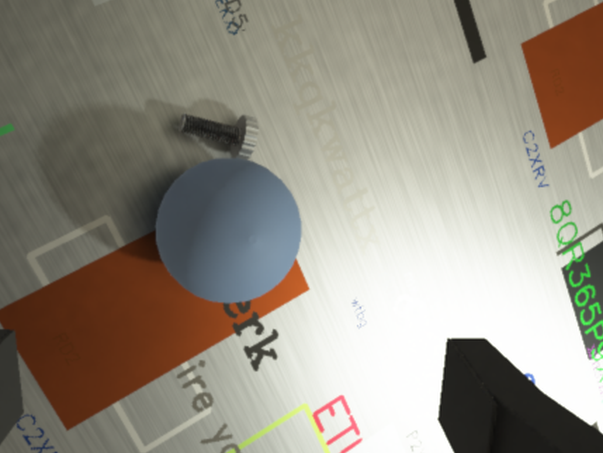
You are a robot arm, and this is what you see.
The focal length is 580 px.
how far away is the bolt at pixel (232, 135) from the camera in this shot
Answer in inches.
7.1
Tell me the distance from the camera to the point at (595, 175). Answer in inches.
10.1
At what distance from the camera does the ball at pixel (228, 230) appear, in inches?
5.9
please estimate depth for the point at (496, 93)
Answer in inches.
9.1
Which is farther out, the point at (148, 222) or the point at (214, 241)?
point at (148, 222)
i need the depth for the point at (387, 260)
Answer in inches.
8.7
